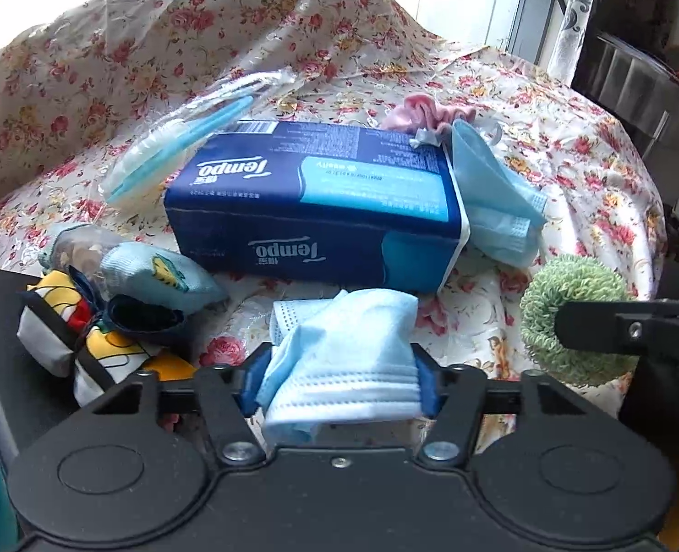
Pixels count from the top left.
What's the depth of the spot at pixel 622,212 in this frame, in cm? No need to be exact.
27 cm.
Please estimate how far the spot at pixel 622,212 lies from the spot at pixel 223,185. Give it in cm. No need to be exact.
37 cm.
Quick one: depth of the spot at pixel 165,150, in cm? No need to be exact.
19 cm.
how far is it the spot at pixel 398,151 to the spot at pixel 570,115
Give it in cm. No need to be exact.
34 cm.
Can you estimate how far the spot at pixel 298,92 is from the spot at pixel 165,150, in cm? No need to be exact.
22 cm.
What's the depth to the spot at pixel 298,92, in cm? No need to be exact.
35 cm.
